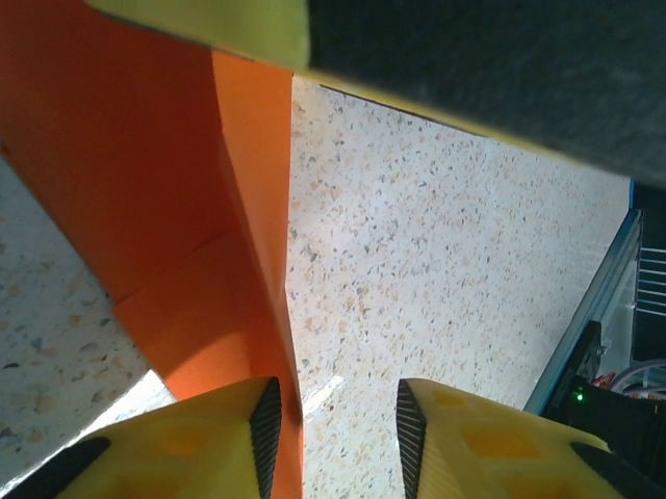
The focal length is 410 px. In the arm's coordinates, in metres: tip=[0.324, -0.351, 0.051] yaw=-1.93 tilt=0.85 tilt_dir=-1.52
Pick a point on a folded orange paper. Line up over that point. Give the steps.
Folded orange paper: at (156, 208)
Spot straight below the gripper: (251, 353)
Offset right in the image ≈ -0.025 m
Offset up in the image ≈ 0.043 m
Image right, in the arm's axes = (cos(yaw), sin(yaw)) = (cos(-1.93), sin(-1.93)) = (-0.352, -0.936)
Image up, in the arm's axes = (-sin(yaw), cos(yaw)) = (0.936, -0.352)
Move = offset right × image right + offset up × image up = -0.025 × (-0.352, -0.936) + 0.043 × (0.936, -0.352) = (0.049, 0.008) m
Goal = tip + move = (0.324, -0.351) + (0.049, 0.008) = (0.373, -0.343) m
Length of the move = √(0.049² + 0.008²) = 0.050 m
Lined up already (within 0.02 m)? 0.050 ≥ 0.02, so no
